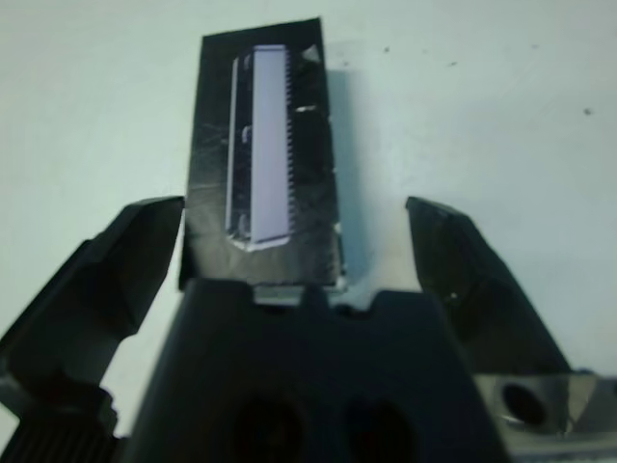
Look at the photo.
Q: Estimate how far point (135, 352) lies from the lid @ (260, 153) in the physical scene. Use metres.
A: 0.108 m.
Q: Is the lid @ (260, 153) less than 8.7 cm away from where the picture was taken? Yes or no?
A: No.
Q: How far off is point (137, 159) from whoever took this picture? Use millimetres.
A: 163 mm.
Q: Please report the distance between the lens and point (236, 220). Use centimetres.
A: 10.6 cm.
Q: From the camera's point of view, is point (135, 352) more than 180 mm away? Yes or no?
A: No.
